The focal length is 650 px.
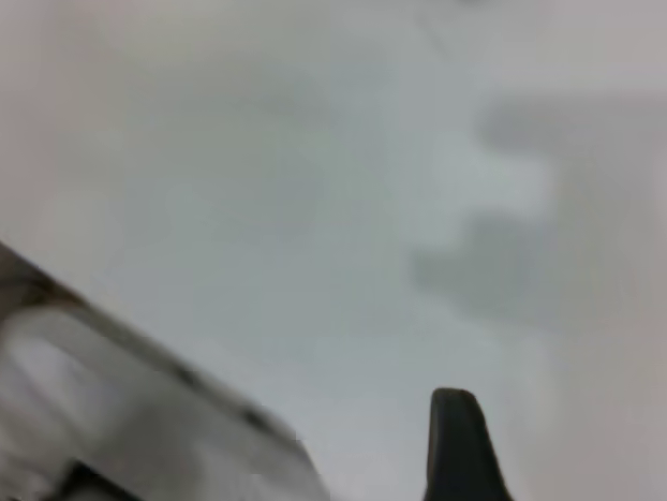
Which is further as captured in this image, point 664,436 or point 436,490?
point 664,436

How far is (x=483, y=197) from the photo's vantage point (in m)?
0.351

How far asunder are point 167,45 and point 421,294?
0.202 m

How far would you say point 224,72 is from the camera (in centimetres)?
36.9

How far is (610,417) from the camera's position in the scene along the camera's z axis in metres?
0.360

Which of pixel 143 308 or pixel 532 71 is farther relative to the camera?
pixel 143 308

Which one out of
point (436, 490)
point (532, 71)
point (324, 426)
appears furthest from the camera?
point (324, 426)

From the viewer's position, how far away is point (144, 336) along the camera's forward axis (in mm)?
404

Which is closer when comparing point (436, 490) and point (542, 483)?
point (436, 490)

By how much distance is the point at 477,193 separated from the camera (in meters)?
0.351

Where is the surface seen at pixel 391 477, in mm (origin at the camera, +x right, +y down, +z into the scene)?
(35, 135, 387)

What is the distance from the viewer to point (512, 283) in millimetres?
356

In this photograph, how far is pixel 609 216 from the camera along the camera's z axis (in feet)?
1.115

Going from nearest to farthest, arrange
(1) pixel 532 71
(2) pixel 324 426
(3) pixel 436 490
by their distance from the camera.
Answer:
(3) pixel 436 490, (1) pixel 532 71, (2) pixel 324 426

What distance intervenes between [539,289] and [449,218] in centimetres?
6.1

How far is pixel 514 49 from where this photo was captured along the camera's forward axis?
0.335 meters

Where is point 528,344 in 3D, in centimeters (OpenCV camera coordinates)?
(10.7, 5.2, 36.1)

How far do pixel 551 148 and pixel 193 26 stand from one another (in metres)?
0.206

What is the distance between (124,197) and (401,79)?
0.583 feet

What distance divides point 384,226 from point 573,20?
139 millimetres

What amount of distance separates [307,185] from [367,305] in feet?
0.252

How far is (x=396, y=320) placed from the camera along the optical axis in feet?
1.222

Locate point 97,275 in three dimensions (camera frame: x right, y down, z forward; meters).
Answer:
(-0.147, 0.015, 0.405)
